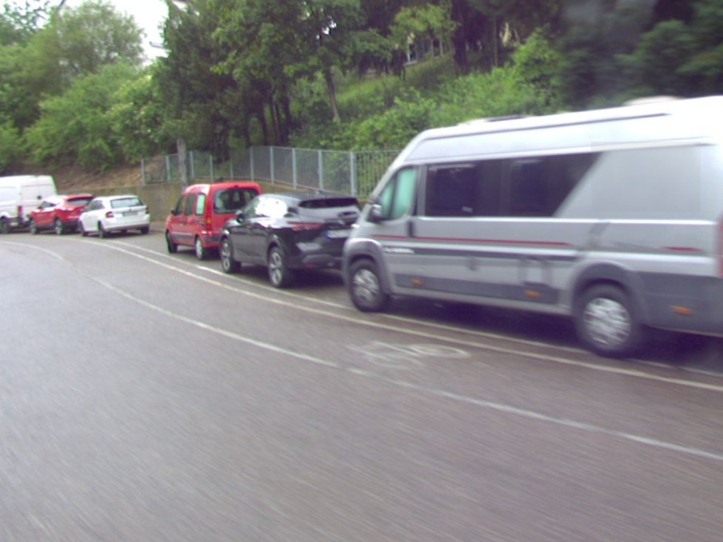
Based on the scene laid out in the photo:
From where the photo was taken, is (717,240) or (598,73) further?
(598,73)

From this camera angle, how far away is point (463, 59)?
2815 cm

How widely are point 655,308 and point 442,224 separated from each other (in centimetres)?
301

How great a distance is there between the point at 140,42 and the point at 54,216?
21.5 meters

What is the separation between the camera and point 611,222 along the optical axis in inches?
274

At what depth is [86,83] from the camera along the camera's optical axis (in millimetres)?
43004

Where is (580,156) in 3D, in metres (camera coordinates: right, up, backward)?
(2.25, 1.13, -7.34)

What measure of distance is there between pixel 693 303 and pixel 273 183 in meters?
19.9

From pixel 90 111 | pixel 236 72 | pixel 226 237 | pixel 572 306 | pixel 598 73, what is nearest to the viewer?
pixel 572 306

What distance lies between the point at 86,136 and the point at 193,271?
2810cm

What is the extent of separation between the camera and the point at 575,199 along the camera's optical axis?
7.35m

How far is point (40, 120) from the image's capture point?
49.0 meters

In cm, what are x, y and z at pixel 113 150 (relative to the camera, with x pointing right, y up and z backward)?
(-1345, 654, -4242)

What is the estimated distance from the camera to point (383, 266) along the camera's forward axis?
32.7ft

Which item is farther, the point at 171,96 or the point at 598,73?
the point at 171,96

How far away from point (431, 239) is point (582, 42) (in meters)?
4.61

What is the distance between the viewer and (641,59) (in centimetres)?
969

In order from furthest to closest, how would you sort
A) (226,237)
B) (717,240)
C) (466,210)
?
(226,237) → (466,210) → (717,240)

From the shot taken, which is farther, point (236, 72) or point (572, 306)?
point (236, 72)

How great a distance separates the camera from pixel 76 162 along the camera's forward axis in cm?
4547

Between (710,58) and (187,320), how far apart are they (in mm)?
7728

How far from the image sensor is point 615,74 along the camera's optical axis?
1139 cm

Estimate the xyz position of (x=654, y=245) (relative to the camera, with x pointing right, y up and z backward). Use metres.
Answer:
(2.75, 0.23, -6.67)
